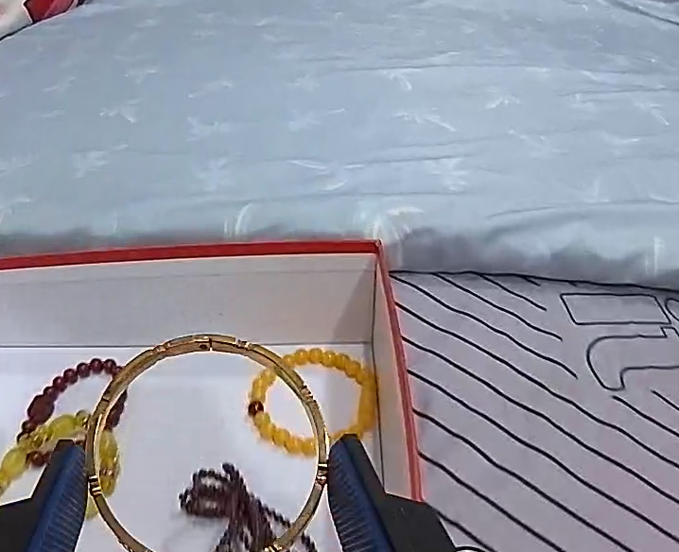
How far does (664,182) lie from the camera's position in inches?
15.81

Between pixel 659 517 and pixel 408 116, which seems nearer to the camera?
pixel 659 517

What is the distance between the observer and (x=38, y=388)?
281 mm

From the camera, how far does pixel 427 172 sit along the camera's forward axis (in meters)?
0.390

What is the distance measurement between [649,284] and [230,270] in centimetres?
26.2

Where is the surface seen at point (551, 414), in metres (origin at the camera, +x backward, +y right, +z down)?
(-0.271, 0.107, 0.065)

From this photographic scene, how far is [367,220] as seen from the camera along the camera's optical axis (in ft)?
1.123

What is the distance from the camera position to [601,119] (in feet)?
1.591

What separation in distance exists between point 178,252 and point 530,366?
0.189 metres

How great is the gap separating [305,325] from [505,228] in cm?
13.4

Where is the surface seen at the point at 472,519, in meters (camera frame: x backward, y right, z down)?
(-0.229, 0.060, 0.100)

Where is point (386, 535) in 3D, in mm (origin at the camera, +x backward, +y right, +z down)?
(-88, 9, 41)

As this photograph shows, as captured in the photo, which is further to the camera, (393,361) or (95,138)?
(95,138)

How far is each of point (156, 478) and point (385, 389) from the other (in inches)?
4.30

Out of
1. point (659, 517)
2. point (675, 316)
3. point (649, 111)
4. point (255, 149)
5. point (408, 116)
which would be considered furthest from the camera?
point (649, 111)

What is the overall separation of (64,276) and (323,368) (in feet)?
0.466

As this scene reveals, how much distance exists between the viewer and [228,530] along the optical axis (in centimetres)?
22.0

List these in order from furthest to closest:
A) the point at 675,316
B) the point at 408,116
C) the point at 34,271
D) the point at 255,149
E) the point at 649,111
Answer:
the point at 649,111
the point at 408,116
the point at 255,149
the point at 675,316
the point at 34,271

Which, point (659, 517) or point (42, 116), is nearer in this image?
point (659, 517)

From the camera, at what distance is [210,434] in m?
0.263

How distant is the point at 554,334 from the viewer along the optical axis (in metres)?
0.314

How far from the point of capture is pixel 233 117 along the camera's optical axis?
0.462 meters

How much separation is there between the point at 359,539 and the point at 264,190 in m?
0.296
